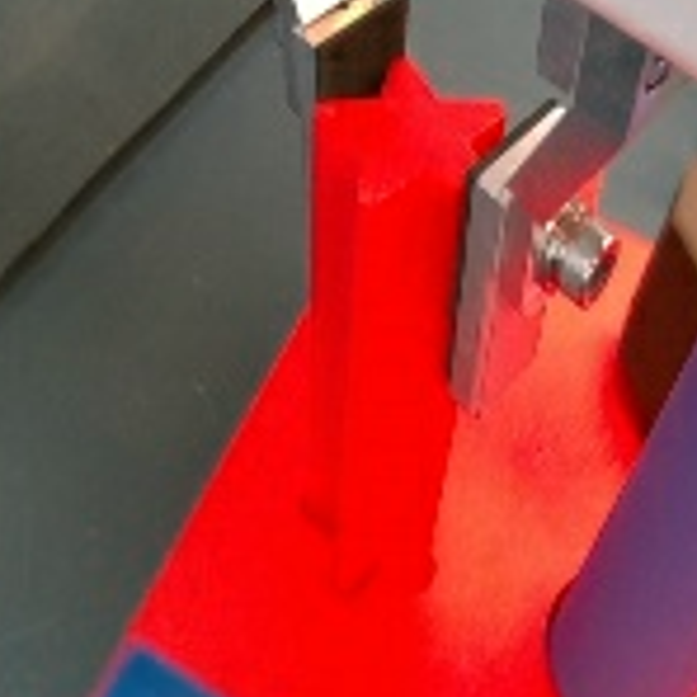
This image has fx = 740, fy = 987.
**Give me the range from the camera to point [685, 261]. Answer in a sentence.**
The distance between the lens and point [685, 261] is 0.174 m.

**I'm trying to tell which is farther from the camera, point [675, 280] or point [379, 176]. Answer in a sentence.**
Of point [675, 280] and point [379, 176], the more remote from the camera is point [675, 280].

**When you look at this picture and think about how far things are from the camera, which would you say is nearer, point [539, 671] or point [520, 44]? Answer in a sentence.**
Of point [539, 671] and point [520, 44], the one in front from the camera's view is point [539, 671].

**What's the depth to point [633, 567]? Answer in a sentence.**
The depth of point [633, 567] is 0.129 m.

